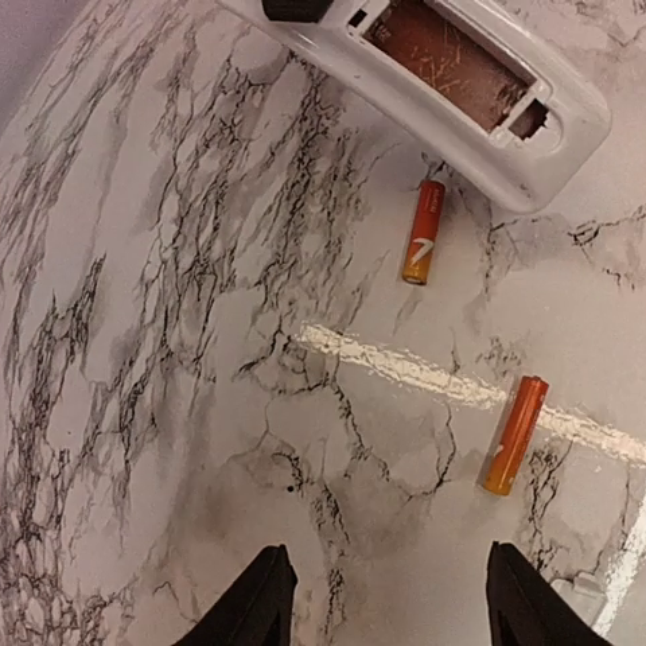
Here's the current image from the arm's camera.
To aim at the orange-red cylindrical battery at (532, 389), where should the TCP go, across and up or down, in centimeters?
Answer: 5.1 to the right, 0.5 up
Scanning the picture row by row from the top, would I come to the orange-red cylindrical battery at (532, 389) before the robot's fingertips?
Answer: yes
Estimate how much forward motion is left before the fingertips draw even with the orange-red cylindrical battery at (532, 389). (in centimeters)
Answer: 6.9
